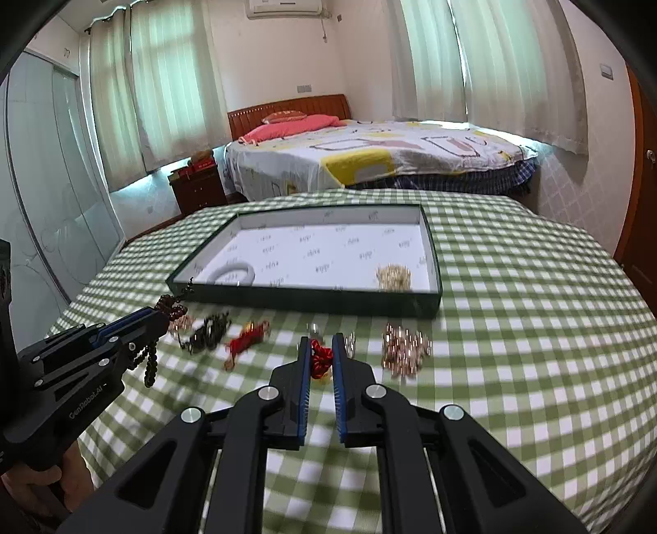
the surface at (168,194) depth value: 84 inches
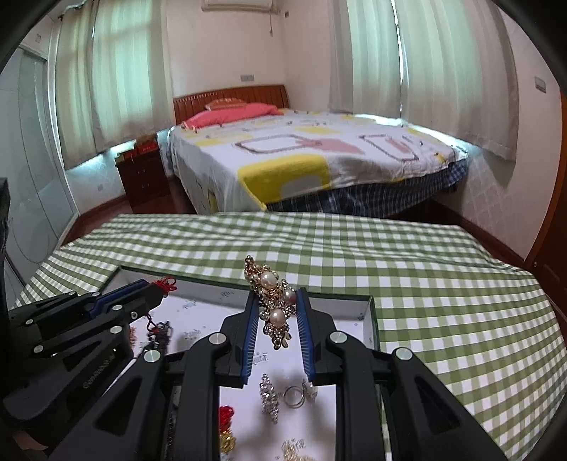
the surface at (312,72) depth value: 71 inches
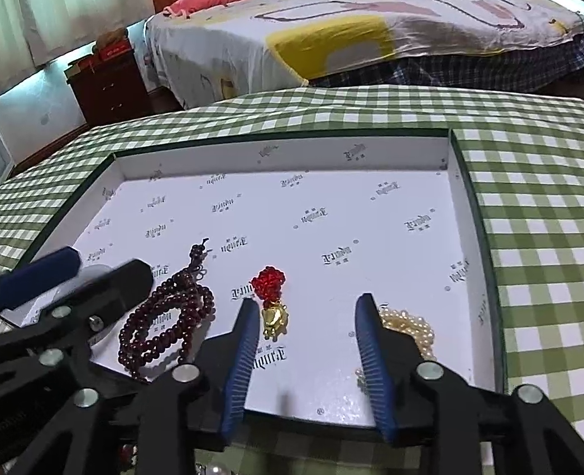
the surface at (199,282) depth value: 9 inches
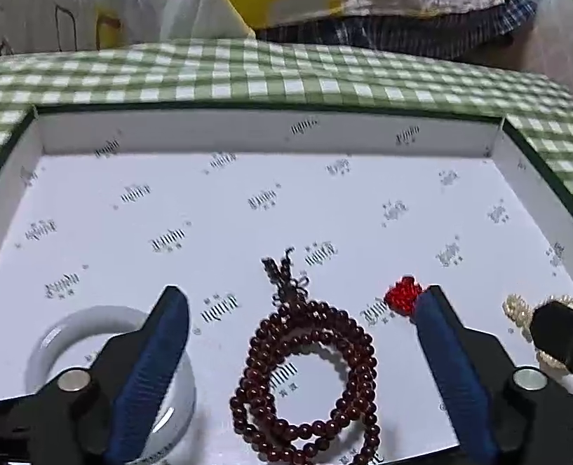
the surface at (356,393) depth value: 6 inches
